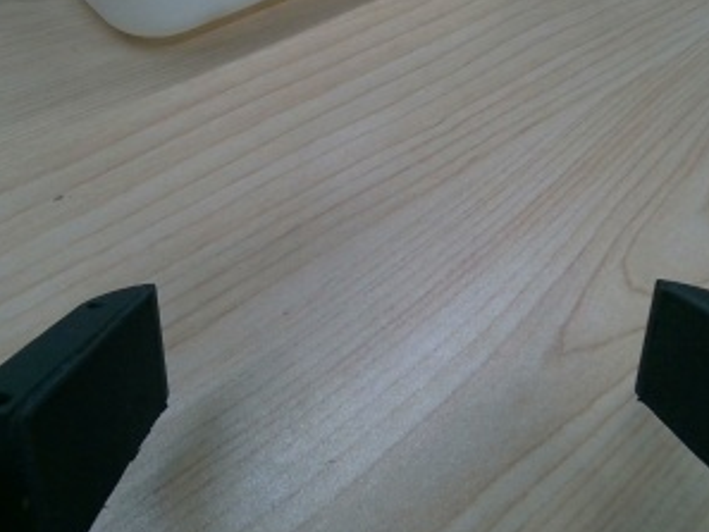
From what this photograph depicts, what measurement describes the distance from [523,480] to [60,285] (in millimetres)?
119

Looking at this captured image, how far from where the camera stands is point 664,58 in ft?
0.628

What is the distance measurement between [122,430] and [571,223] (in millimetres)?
124

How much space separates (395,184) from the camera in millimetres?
153

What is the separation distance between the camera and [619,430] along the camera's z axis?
0.113 meters

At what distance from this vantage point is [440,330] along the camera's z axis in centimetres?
12.5

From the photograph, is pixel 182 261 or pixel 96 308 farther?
pixel 182 261

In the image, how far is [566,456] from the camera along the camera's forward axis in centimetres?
10.9

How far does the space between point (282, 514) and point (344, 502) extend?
1.3 cm

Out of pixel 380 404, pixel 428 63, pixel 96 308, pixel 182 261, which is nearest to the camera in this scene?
pixel 96 308

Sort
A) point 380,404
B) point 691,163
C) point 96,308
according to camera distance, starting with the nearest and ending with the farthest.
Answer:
1. point 96,308
2. point 380,404
3. point 691,163

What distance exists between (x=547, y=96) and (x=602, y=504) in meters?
0.130

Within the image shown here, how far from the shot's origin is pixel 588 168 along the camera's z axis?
15.8cm

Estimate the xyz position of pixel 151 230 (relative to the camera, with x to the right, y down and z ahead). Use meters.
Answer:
(-0.056, -0.010, 0.141)

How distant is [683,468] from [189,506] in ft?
0.336

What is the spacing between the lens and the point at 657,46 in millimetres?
196

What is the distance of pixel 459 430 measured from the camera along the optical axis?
112 mm

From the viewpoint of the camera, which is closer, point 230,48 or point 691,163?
point 691,163

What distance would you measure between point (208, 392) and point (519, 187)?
10.3 cm

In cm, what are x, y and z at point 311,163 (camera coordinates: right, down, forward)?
(-1.3, -3.1, 15.7)

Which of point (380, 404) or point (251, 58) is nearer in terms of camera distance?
point (380, 404)

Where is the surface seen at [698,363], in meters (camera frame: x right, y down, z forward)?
(0.053, 0.015, 0.081)

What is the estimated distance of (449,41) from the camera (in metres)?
0.195
